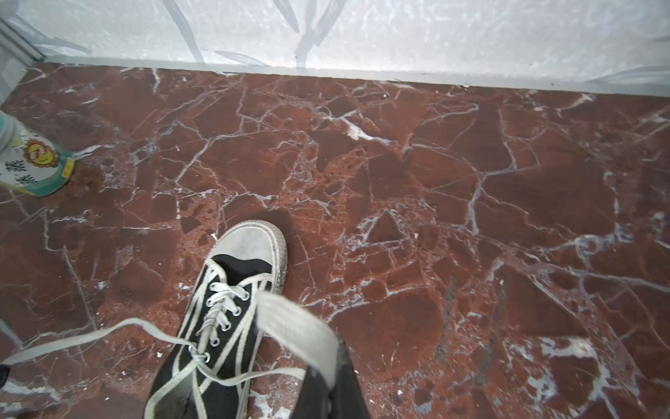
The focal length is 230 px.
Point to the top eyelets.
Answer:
[207,358]

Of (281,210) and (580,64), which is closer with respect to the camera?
(281,210)

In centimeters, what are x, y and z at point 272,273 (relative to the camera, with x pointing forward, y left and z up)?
(26.0, 5.9, -6.5)

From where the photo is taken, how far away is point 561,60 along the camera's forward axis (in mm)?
358

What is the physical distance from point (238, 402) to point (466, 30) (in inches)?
20.24

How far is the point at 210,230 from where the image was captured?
0.322 metres

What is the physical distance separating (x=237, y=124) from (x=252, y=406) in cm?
35.6

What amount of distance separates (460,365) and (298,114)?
372mm

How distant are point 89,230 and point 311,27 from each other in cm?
43.9

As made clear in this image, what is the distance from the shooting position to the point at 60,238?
1.106 feet

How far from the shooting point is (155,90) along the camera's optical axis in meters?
0.426

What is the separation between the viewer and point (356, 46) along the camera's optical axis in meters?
0.392

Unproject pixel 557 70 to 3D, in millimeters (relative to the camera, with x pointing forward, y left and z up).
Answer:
(370, -363, 207)

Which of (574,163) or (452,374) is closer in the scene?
(452,374)

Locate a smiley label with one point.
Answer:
[34,160]

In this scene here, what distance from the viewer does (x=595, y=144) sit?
0.317 metres

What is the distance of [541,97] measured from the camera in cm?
35.0

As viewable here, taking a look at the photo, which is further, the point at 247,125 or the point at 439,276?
the point at 247,125

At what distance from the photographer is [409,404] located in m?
0.237
